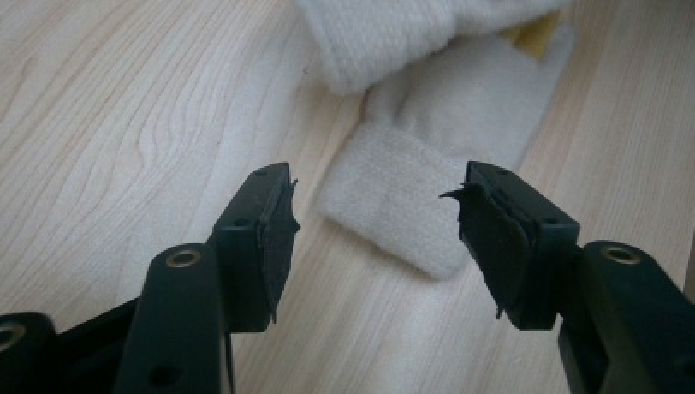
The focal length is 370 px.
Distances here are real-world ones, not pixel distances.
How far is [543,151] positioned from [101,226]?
229 millimetres

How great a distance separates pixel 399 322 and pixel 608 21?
0.795 ft

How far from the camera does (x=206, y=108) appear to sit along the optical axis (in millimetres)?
192

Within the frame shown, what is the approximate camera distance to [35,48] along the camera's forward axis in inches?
7.53

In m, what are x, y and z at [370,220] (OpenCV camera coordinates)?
(0.011, 0.010, 0.168)

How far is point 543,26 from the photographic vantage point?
0.206 metres

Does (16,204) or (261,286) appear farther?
(16,204)

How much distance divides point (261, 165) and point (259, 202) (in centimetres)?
10.4

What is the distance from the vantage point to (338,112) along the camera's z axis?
0.200m

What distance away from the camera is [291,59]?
20.7 cm

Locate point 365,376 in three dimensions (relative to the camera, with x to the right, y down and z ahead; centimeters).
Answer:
(0.8, 7.9, 16.4)

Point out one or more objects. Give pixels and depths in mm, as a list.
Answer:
- cream knit sock (435, 148): 176 mm

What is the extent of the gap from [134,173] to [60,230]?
3.9 centimetres

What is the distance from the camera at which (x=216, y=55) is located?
0.202 m

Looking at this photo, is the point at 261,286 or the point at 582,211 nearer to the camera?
the point at 261,286

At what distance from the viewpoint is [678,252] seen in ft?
0.654

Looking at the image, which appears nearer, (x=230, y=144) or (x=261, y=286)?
(x=261, y=286)

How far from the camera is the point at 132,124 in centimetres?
18.5
